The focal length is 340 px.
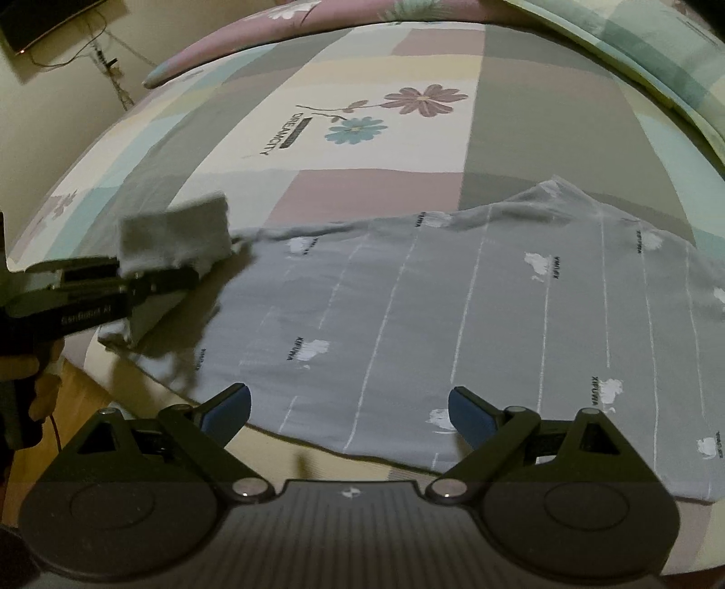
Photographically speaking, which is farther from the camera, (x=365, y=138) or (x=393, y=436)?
(x=365, y=138)

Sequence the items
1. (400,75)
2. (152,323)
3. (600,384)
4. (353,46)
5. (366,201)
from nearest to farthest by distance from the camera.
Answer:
(600,384) < (152,323) < (366,201) < (400,75) < (353,46)

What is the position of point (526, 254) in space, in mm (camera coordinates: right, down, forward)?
(123, -40, 215)

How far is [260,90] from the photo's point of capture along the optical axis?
513 mm

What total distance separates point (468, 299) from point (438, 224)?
0.220 feet

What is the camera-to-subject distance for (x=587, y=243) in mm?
205

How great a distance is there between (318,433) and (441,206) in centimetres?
19.8

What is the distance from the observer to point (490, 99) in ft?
1.121

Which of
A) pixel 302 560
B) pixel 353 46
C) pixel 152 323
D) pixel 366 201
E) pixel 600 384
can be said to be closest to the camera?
pixel 302 560

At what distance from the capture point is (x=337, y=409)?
19.6 cm

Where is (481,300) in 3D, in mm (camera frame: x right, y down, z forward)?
(83, -7, 208)

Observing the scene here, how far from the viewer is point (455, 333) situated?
20.2cm

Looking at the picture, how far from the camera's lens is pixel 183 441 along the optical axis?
0.071 metres

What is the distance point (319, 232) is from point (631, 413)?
0.264 m

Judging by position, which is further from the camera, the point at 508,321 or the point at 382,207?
the point at 382,207

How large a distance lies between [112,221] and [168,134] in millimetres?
248

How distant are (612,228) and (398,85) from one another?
36.0 cm

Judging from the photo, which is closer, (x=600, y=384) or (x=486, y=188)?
(x=600, y=384)

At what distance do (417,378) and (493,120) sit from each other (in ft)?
1.016

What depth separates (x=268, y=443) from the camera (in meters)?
0.198

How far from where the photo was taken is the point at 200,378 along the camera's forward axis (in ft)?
0.755

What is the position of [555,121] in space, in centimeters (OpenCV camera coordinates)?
(23.7, -22.2, 29.5)

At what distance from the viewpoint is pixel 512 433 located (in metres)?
0.077
